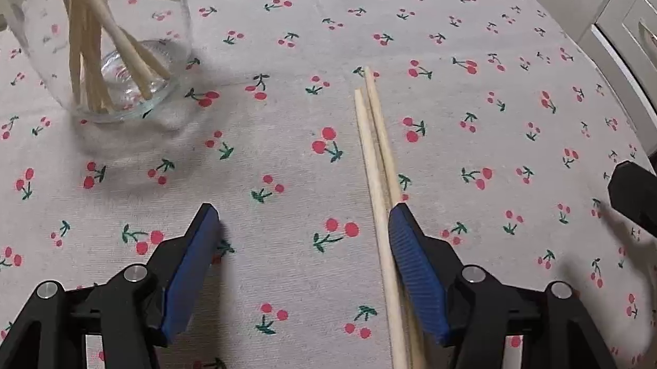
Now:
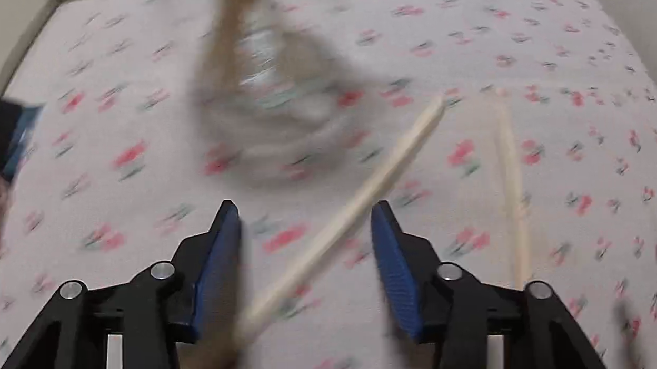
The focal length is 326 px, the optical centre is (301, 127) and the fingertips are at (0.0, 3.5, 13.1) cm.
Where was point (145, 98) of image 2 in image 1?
[33, 125]
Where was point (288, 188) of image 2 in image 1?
[152, 193]
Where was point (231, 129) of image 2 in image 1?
[102, 144]
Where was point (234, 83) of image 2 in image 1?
[100, 100]
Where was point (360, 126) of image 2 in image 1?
[217, 126]
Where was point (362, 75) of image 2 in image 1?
[222, 74]
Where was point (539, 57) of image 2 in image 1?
[427, 30]
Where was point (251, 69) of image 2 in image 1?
[118, 85]
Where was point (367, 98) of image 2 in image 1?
[224, 97]
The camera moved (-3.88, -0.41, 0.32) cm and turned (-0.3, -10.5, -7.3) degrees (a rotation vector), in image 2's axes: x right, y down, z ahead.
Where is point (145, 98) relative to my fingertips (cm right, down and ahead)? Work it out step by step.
Same point in image 1: (33, 125)
Lens distortion: too large to triangulate
Estimated depth ≈ 16.1 cm
Right of the camera ≈ -8.5 cm
Down from the camera ≈ -1.6 cm
Offset = (right, down, depth) − fingertips = (-8.5, -1.6, 16.1) − (0.0, 3.5, 13.1) = (-8.5, -5.1, 3.0) cm
Is that point where the fingertips would close? no
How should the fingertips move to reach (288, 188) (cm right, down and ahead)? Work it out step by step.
Same point in image 1: (152, 193)
Lens distortion: too large to triangulate
Estimated depth ≈ 13.5 cm
Right of the camera = (x − centre x) × depth ÷ focal length = (288 − 301) × 13.5 ÷ 326 = -0.5 cm
Down from the camera = (y − centre y) × depth ÷ focal length = (188 − 127) × 13.5 ÷ 326 = 2.5 cm
Offset = (right, down, depth) − fingertips = (-0.5, 2.5, 13.5) − (0.0, 3.5, 13.1) = (-0.5, -1.0, 0.4) cm
Is that point where the fingertips would close? maybe
